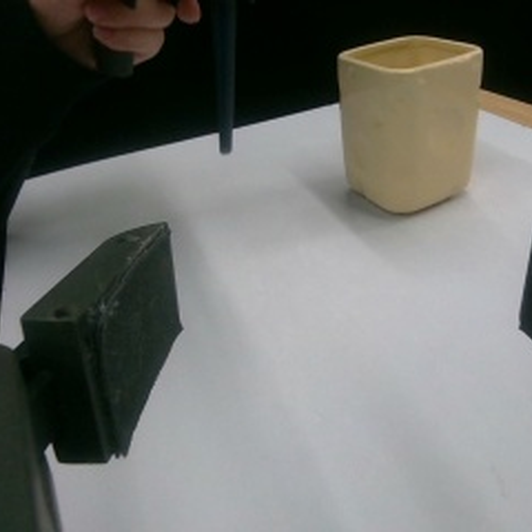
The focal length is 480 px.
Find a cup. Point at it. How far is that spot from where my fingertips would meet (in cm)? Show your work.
Where the fingertips would meet: at (353, 302), depth ≈ 11.2 cm
Cup: at (406, 76), depth ≈ 30.6 cm
Ahead = object depth − fingertip depth = 30.6 − 11.2 = 19.4 cm
Right of the fingertips ≈ 4.9 cm
Down from the fingertips ≈ -13.0 cm
Total distance = √(ahead² + right² + down²) = √(19.4² + 4.9² + (-13.0)²) = 23.9 cm
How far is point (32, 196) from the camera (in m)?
0.48
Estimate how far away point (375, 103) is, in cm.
33.0
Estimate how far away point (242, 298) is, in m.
0.31
